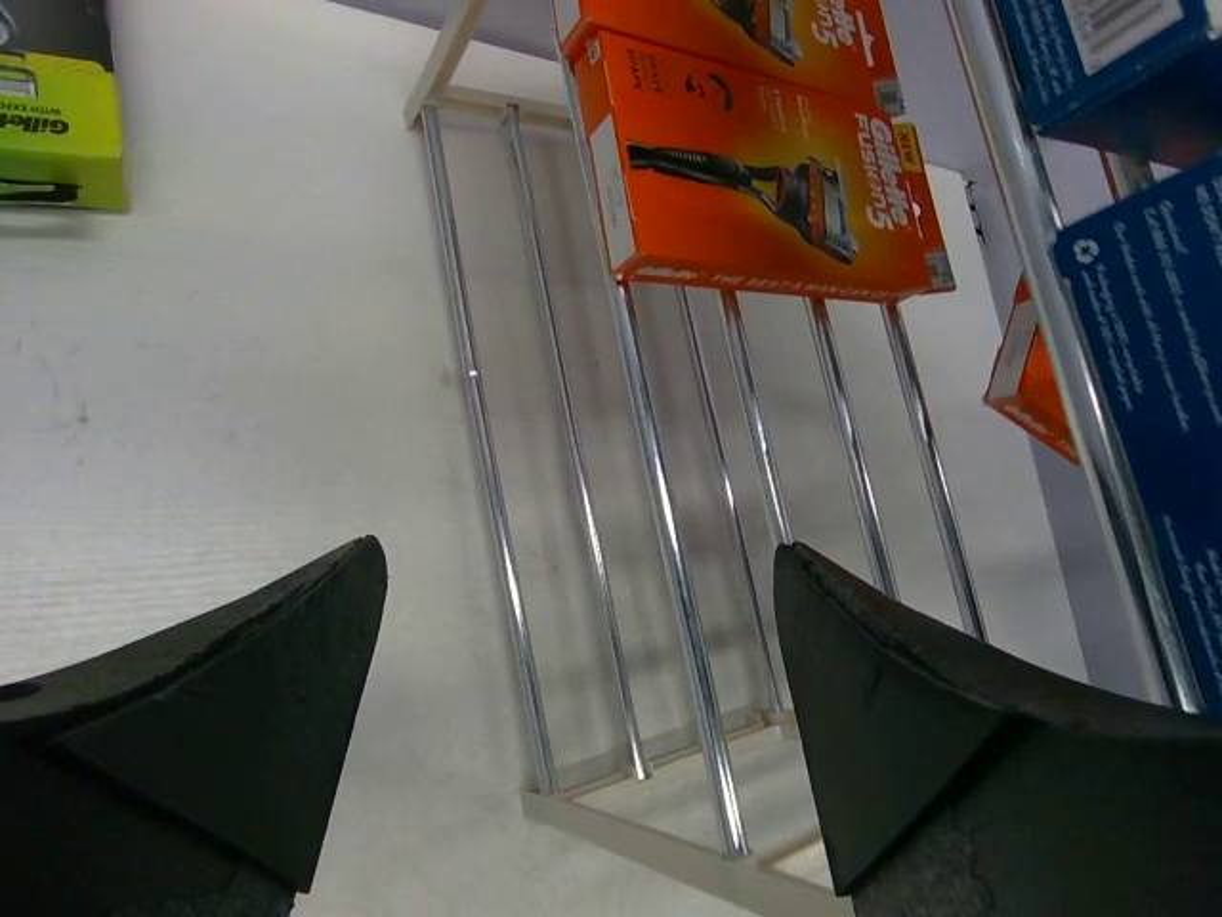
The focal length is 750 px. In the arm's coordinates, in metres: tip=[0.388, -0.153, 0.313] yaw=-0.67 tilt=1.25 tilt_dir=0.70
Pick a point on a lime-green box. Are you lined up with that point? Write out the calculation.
Lime-green box: pixel (58, 125)
Going straight down, the gripper lands at: (315, 644)
Gap right in the picture ~ -0.151 m
Gap up in the picture ~ 0.220 m
Picture right, in the arm's axes = (cos(yaw), sin(yaw)) = (cos(-0.67), sin(-0.67)) = (0.784, -0.621)
Picture up, in the arm's axes = (-sin(yaw), cos(yaw)) = (0.621, 0.784)
Move = gap right * picture right + gap up * picture up = -0.151 * (0.784, -0.621) + 0.220 * (0.621, 0.784) = (0.018, 0.266) m
Goal = tip + move = (0.388, -0.153) + (0.018, 0.266) = (0.406, 0.113) m
Length of the move = sqrt(0.018**2 + 0.266**2) = 0.267 m
Lined up (within 0.02 m)? 0.267 >= 0.02, so no
